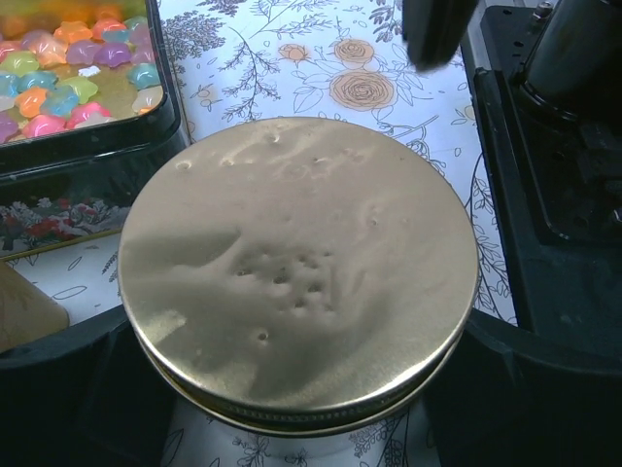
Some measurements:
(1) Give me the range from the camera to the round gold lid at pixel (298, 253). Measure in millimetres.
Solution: approx. 83 millimetres
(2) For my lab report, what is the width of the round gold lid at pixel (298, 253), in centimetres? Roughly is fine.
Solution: approx. 8 centimetres
